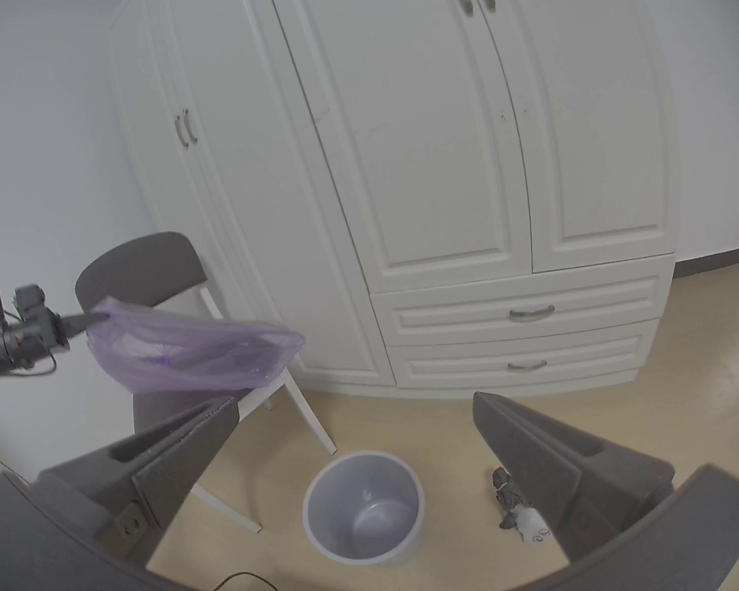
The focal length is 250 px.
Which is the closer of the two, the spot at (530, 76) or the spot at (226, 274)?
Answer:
spot at (530, 76)
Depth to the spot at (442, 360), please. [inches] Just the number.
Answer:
28.7
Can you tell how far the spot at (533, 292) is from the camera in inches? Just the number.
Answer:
21.3
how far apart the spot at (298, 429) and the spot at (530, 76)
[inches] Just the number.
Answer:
46.4
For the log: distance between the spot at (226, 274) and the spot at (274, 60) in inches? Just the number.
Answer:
26.1
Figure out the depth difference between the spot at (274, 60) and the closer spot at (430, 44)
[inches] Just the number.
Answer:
2.7
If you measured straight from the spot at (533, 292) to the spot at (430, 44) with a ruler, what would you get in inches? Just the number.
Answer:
22.2
